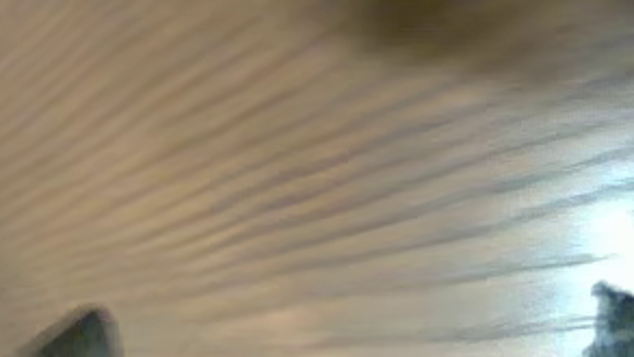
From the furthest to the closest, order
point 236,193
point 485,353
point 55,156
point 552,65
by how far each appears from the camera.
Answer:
1. point 55,156
2. point 236,193
3. point 485,353
4. point 552,65

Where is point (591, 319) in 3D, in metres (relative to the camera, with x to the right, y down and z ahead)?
(0.046, 0.023, 0.117)

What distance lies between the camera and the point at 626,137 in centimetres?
10.3

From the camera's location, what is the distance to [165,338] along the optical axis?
0.644ft

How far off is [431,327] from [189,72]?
7.4 centimetres

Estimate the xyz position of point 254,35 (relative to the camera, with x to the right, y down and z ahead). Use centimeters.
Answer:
(-1.2, -2.8, 13.8)

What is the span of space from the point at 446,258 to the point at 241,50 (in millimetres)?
58

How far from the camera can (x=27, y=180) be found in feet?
0.688

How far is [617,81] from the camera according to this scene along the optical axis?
0.330 ft

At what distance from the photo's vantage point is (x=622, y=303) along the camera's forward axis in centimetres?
11.3

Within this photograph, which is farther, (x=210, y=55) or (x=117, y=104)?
(x=117, y=104)

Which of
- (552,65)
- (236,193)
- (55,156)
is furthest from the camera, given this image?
(55,156)

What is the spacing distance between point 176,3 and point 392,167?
0.193 ft

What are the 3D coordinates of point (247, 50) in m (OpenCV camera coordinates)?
(-0.014, -0.026, 0.141)

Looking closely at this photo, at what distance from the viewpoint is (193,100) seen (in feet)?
0.510

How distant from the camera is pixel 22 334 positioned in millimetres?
247

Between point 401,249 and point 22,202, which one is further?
point 22,202

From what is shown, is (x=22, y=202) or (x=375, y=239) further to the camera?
(x=22, y=202)

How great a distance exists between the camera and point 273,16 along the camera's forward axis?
0.438 ft

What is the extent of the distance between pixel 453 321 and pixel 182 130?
7.3 cm

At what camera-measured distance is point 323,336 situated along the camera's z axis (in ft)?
0.520

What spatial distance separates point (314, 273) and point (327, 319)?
11 mm
